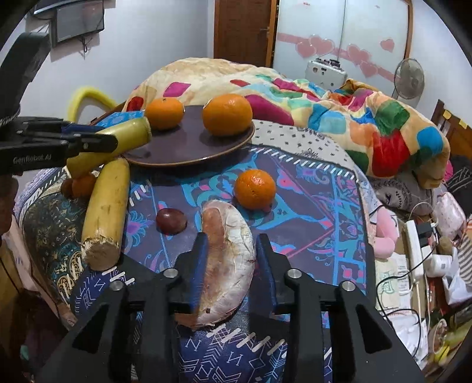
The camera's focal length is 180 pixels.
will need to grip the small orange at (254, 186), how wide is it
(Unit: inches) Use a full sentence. Width-wise, the small orange at (254, 186) comes in at 1.4 inches.
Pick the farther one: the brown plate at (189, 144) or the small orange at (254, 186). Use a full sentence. For the brown plate at (189, 144) versus the small orange at (254, 186), the deeper object is the brown plate.
